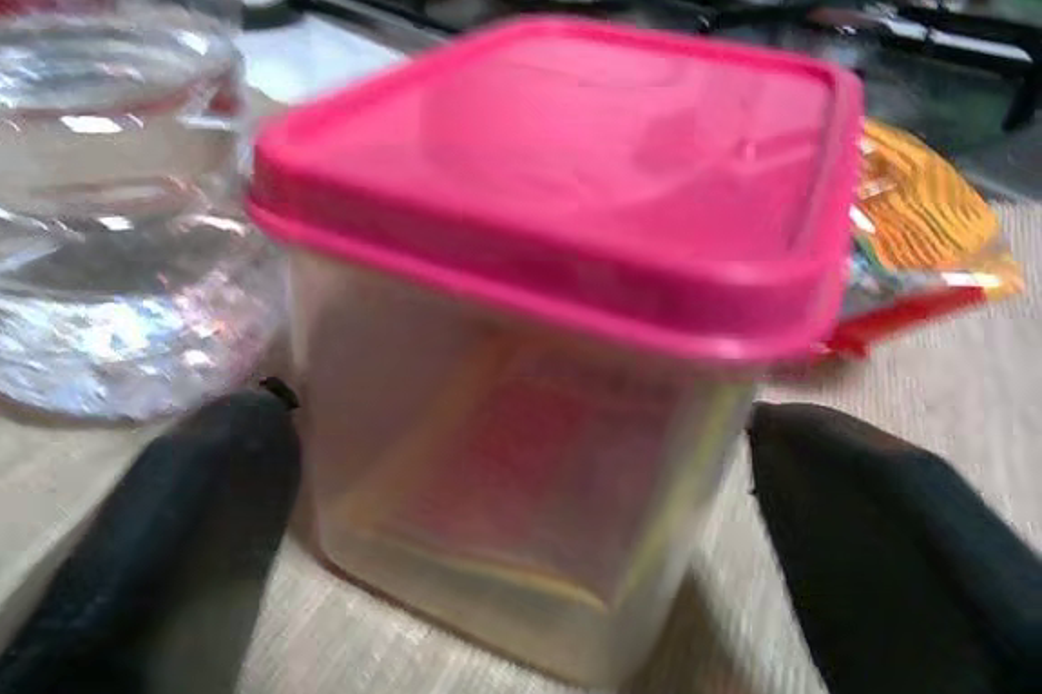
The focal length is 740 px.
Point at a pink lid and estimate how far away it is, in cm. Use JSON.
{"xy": [562, 321], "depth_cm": 7.1}
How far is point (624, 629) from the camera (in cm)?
9.5
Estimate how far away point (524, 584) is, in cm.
9.7
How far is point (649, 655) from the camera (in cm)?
10.4
